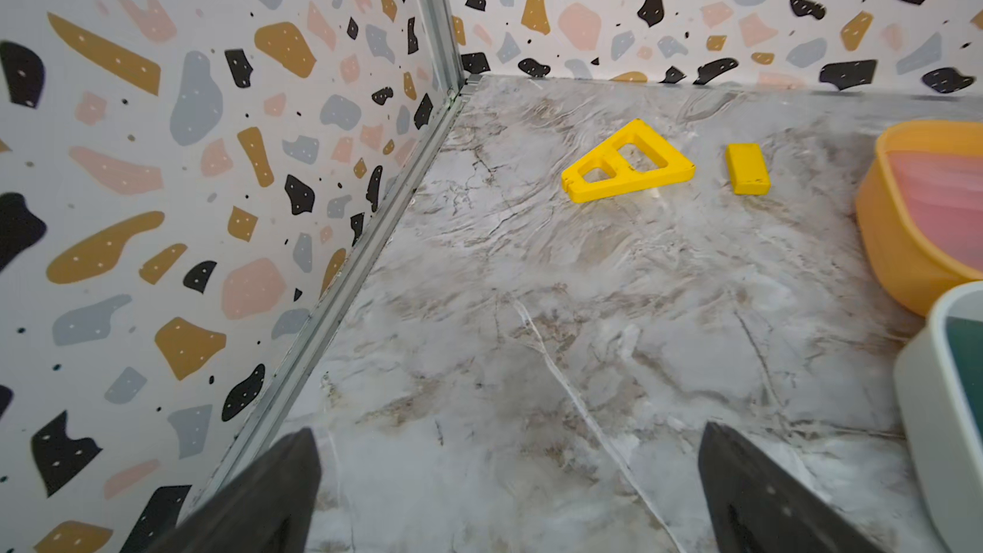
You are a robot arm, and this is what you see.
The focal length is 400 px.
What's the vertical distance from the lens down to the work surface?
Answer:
30.0 centimeters.
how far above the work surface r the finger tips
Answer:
19.6 centimeters.
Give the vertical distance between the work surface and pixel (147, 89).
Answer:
18.4 centimeters.
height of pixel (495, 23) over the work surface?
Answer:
5.3 centimeters.
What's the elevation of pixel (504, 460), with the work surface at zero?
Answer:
0.0 centimeters.
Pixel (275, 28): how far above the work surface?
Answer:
16.8 centimeters.
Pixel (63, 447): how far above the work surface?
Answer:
6.5 centimeters.
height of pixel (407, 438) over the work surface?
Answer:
0.0 centimeters.
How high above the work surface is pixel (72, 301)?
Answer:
12.2 centimeters.
